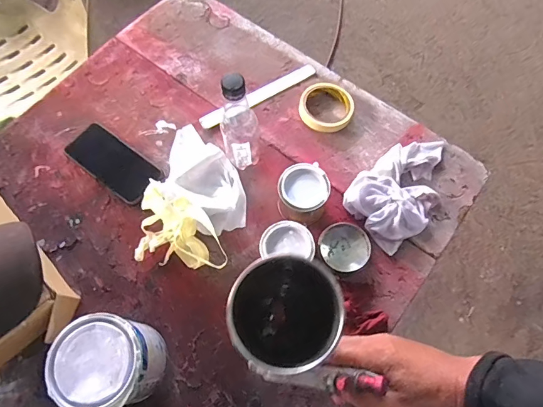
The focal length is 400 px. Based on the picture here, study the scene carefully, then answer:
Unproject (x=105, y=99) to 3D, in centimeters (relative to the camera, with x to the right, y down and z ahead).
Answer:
(-29.8, -18.8, 72.6)

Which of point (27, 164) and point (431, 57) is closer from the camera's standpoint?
point (27, 164)

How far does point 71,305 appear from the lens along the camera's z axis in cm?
57.8

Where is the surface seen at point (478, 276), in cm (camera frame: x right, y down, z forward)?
(64.9, 22.9, 126.5)

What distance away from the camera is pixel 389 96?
154.3 centimetres

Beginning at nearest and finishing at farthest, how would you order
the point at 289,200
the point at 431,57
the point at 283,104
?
1. the point at 289,200
2. the point at 283,104
3. the point at 431,57

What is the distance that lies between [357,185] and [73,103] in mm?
518

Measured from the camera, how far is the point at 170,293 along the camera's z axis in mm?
594

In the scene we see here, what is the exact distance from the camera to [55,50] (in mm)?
1141

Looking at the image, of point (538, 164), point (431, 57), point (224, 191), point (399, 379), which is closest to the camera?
point (399, 379)

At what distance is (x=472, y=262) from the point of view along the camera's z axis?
127.3cm

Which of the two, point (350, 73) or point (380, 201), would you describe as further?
point (350, 73)

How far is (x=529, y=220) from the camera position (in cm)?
135.3

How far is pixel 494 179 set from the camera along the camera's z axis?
1413mm

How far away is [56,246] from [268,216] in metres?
0.332

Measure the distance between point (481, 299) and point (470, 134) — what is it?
62.1 cm

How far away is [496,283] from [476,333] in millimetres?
174

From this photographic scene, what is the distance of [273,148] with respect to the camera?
687 millimetres

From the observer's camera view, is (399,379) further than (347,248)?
No

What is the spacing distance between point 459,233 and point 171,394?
1075 mm

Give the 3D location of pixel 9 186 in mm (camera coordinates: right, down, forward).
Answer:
(-428, -28, 661)

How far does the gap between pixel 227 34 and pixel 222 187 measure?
13.48 inches

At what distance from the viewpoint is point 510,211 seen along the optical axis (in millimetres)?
1361
